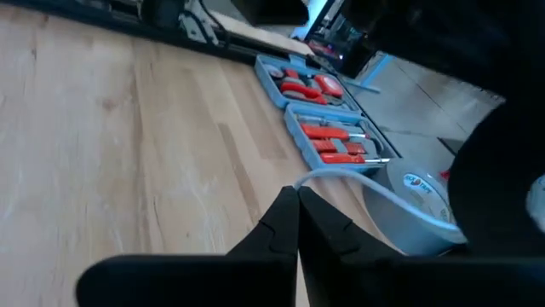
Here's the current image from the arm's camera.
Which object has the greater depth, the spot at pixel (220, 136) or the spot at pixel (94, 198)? spot at pixel (220, 136)
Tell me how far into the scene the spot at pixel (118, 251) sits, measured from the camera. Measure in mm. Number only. 197
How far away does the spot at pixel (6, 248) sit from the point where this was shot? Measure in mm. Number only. 169
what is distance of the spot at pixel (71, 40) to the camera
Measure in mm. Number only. 317
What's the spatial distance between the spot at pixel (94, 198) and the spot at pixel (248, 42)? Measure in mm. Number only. 394
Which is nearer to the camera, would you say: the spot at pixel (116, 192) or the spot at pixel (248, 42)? spot at pixel (116, 192)
